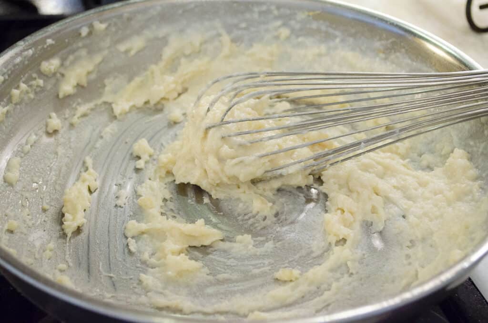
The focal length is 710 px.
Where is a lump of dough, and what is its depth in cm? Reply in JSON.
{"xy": [78, 199], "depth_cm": 36.2}
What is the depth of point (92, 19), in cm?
40.9
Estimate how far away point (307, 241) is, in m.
0.35
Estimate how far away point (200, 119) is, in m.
0.37
